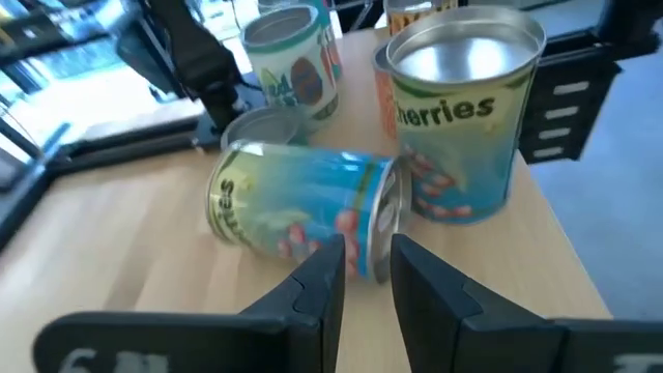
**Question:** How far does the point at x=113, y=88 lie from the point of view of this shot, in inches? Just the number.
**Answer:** 96.8

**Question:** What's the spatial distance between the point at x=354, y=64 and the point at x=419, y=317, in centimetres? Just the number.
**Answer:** 32.7

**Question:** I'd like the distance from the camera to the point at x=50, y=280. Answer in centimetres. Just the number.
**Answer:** 47.4

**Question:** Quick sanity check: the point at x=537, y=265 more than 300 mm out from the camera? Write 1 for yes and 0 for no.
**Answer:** 0

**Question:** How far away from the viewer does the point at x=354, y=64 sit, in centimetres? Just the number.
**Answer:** 36.1

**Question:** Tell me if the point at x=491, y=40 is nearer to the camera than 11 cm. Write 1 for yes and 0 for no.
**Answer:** 0

